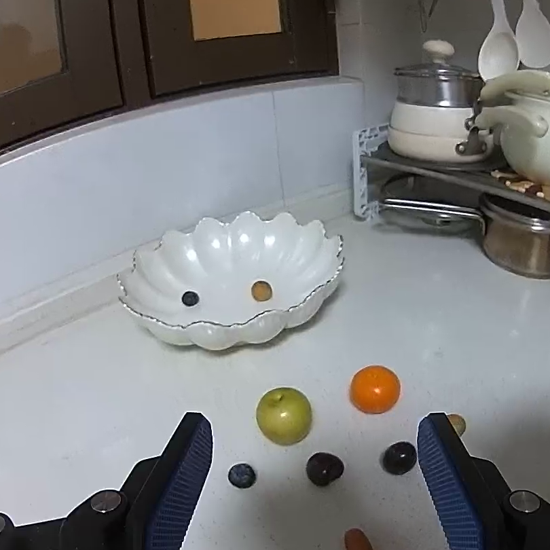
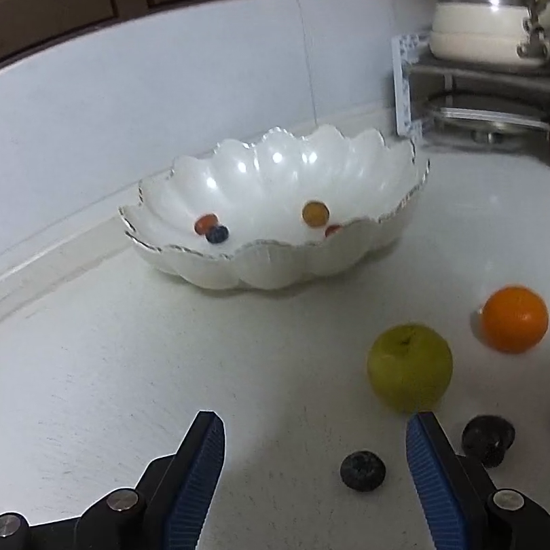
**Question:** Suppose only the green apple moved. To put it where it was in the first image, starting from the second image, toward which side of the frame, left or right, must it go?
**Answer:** left

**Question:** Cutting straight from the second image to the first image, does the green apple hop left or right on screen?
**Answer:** left

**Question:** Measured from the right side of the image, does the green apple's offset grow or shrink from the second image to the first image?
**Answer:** grow

